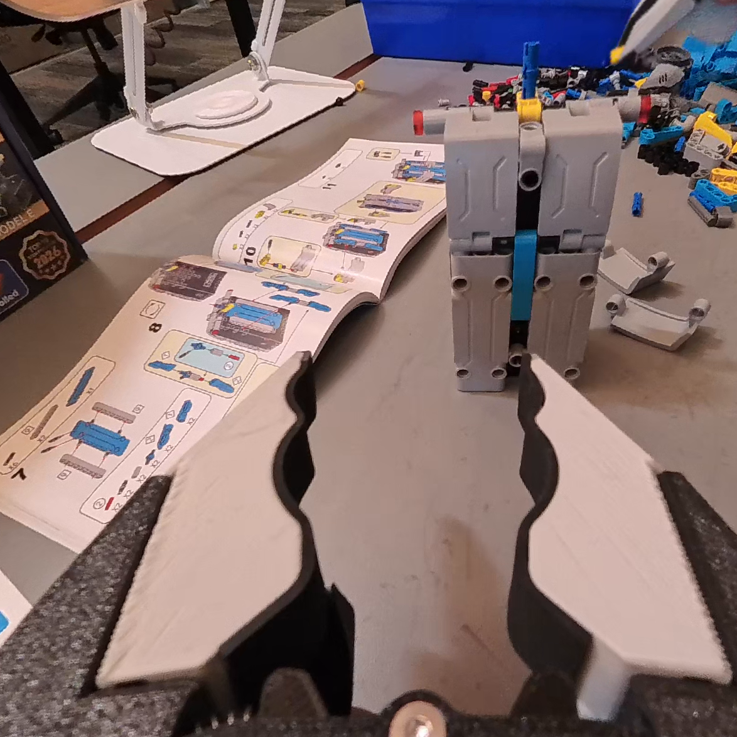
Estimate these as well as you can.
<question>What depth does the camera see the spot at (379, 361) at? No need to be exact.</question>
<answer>26 centimeters</answer>
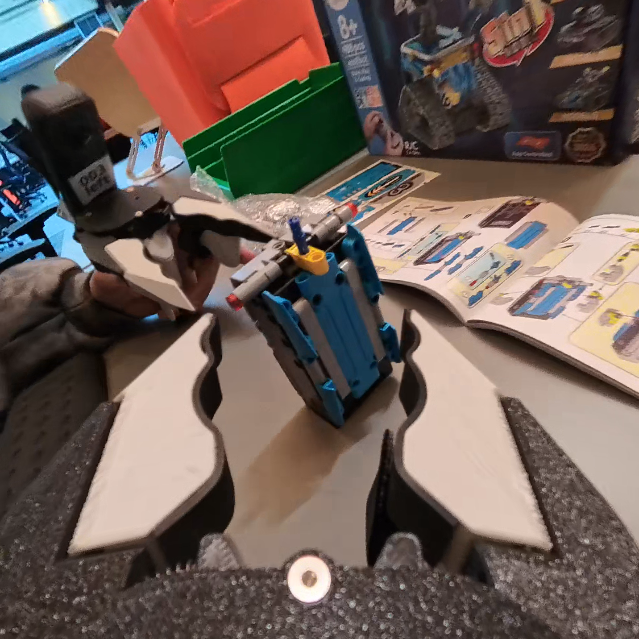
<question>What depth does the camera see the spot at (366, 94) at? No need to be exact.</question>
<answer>49 centimeters</answer>
